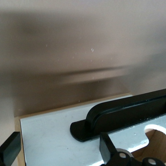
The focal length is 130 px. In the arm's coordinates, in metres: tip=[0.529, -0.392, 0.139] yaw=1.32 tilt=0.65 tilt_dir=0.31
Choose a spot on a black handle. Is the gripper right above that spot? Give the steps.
Black handle: at (130, 111)
Spot straight below the gripper: (36, 76)
Gap right in the picture ≈ 0.148 m
Gap up in the picture ≈ -0.047 m
Picture right, in the arm's axes = (cos(yaw), sin(yaw)) = (cos(1.32), sin(1.32)) = (0.248, 0.969)
Picture up, in the arm's axes = (-sin(yaw), cos(yaw)) = (-0.969, 0.248)
Move = gap right * picture right + gap up * picture up = 0.148 * (0.248, 0.969) + (-0.047) * (-0.969, 0.248) = (0.082, 0.132) m
New position = tip + move = (0.529, -0.392) + (0.082, 0.132) = (0.611, -0.260) m
Distance to move = sqrt(0.082^2 + 0.132^2) = 0.155 m
Lined up (within 0.02 m)? 0.155 >= 0.02, so no
